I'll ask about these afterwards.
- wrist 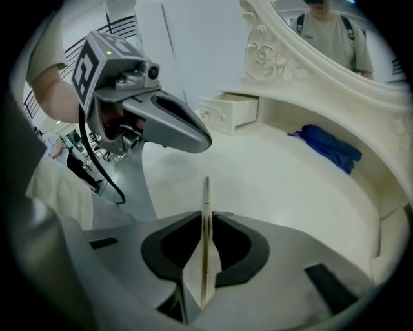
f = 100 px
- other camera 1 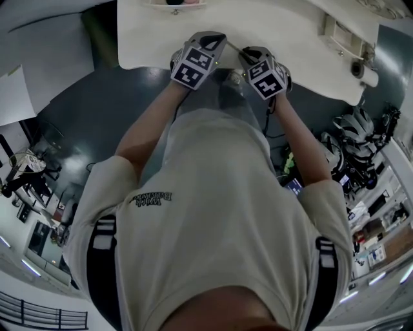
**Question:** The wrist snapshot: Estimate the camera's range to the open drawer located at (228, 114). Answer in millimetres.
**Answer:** 192 mm

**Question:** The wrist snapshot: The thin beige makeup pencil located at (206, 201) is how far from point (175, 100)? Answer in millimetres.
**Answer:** 149 mm

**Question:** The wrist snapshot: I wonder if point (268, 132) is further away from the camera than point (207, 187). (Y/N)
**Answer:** Y

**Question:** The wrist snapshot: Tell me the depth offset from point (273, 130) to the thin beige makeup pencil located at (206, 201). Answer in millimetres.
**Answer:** -91 mm

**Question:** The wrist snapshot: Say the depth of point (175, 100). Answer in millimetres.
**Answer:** 125 mm

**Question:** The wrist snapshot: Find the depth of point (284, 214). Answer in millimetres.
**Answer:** 92 mm

